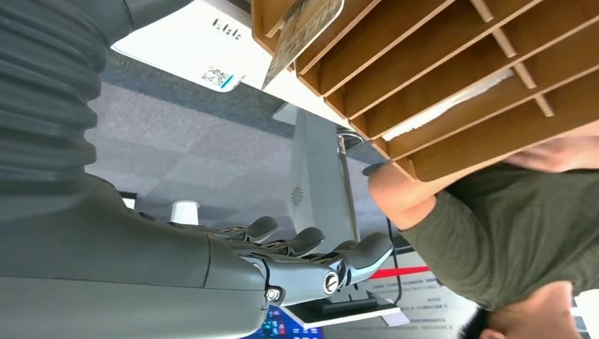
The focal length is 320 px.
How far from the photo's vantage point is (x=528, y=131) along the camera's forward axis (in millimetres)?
212

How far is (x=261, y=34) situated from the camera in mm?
186

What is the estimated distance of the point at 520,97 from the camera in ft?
0.629

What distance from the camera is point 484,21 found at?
6.52 inches

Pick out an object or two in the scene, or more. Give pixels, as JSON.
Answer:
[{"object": "card", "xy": [302, 29]}, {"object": "organizer", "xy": [438, 63]}]

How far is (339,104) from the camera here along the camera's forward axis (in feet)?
0.758

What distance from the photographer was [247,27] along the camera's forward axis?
239 mm

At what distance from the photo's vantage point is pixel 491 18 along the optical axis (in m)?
0.163

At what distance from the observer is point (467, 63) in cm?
19.4
